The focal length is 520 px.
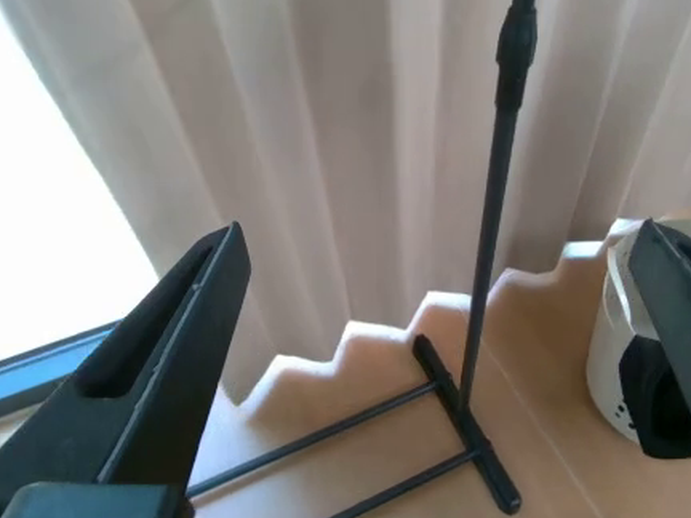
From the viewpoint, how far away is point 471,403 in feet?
3.612

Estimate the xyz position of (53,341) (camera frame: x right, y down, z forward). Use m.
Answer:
(-0.642, 0.183, 1.235)

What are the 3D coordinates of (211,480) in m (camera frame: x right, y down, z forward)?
(-0.255, 0.430, 1.045)

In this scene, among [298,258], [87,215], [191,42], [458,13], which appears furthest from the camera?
[87,215]

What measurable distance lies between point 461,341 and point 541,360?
18.7cm

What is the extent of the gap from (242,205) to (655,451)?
748mm

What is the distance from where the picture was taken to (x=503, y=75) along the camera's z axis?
0.481 meters

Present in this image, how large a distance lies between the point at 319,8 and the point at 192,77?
0.583ft

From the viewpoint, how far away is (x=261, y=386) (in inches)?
46.45

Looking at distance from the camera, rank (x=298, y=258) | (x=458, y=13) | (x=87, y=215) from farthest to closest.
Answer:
(x=87, y=215), (x=298, y=258), (x=458, y=13)

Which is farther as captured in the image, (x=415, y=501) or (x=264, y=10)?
(x=415, y=501)

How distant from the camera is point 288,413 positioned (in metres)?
1.132

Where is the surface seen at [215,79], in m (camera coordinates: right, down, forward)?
(-0.155, -0.217, 0.652)

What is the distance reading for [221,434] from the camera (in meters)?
1.114

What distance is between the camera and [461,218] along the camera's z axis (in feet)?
3.437

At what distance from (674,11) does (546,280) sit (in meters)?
0.671

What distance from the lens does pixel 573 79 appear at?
0.861 m

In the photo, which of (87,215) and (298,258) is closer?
(298,258)

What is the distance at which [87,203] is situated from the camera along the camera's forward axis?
3.350 feet

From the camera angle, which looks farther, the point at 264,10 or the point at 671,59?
the point at 671,59

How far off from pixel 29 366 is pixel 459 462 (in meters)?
0.939

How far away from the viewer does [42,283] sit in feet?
3.687

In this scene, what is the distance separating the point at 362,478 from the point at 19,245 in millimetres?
784
